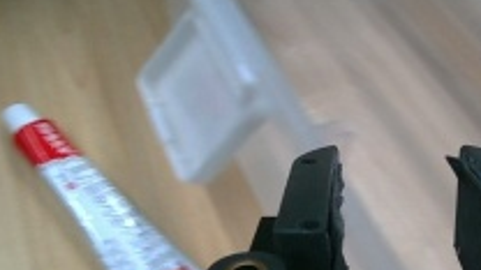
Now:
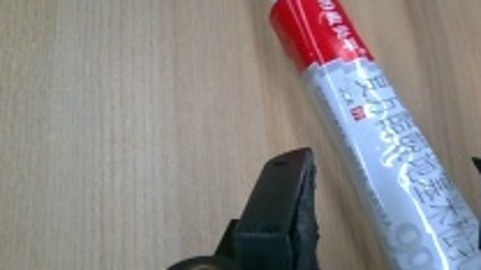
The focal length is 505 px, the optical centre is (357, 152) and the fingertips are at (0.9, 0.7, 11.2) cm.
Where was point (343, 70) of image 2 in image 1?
[60, 164]
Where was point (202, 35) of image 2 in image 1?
out of view
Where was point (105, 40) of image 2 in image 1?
out of view
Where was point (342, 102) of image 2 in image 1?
[59, 183]
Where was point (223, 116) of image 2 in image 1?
out of view
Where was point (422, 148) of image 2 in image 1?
[117, 197]
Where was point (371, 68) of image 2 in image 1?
[79, 160]
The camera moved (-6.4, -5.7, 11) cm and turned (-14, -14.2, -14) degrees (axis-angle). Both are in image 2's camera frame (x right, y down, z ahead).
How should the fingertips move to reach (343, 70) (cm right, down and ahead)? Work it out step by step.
Match in image 1: (60, 164)
Lens distortion: small
Without the rotation = (60, 164) rotated by (14, 14.2, 14) degrees = (221, -9)
Shift in x = 221 - 343 = -122 px
Pixels from centre = 221 - 357 = -136 px
Depth = (focal length * move right - pixels from centre * move ahead) / shift = (505 * (-6.4) - (-136) * 11) / (-122) = (-3232 - (-1496)) / (-122) = -1736 / (-122) = 14.2 cm
Right of the camera = (x - centre x) * depth / focal length = (343 - 357) * 14.2 / 505 = -0.4 cm
Down from the camera = (y - centre y) * depth / focal length = (70 - 152) * 14.2 / 505 = -2.3 cm
From the fingertips = (right, down, depth) - fingertips = (-0.4, -2.3, 14.2) - (0.9, 0.7, 11.2) = (-1.3, -3.0, 3.0) cm
Would the fingertips close on that exact spot? no
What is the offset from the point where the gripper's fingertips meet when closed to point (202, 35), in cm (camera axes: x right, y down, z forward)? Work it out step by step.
Match in image 1: out of view, so can't triangulate
Depth ≈ 16.0 cm
Right of the camera = (x - centre x) * depth / focal length = (202 - 357) * 16.0 / 505 = -4.9 cm
Down from the camera = (y - centre y) * depth / focal length = (35 - 152) * 16.0 / 505 = -3.7 cm
From the fingertips = (right, down, depth) - fingertips = (-4.9, -3.7, 16.0) - (0.9, 0.7, 11.2) = (-5.8, -4.4, 4.8) cm
Would the fingertips close on that exact spot? no
